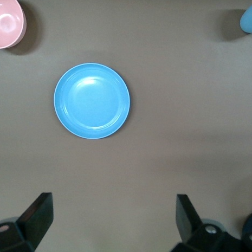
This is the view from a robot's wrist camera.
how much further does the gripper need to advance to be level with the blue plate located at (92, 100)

41.3 cm.

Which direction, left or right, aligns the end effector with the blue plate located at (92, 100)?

Left.

